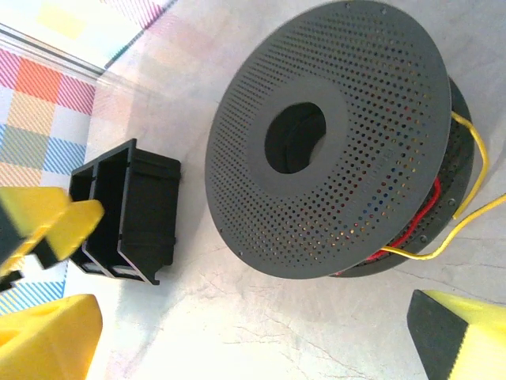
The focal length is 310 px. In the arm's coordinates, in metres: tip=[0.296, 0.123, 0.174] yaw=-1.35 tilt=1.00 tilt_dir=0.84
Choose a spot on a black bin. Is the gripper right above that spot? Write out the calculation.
Black bin: pixel (134, 182)
Spot straight below the gripper: (417, 295)
Error right in the picture ≈ -0.284 m
Error up in the picture ≈ 0.131 m
Picture right, in the arm's axes = (cos(yaw), sin(yaw)) = (cos(-1.35), sin(-1.35)) = (0.219, -0.976)
Picture up, in the arm's axes = (-sin(yaw), cos(yaw)) = (0.976, 0.219)
Move = error right × picture right + error up × picture up = -0.284 × (0.219, -0.976) + 0.131 × (0.976, 0.219) = (0.066, 0.306) m
Goal = tip + move = (0.296, 0.123) + (0.066, 0.306) = (0.362, 0.429) m
Distance to move = √(0.066² + 0.306²) = 0.313 m
Lined up (within 0.02 m)? 0.313 ≥ 0.02, so no
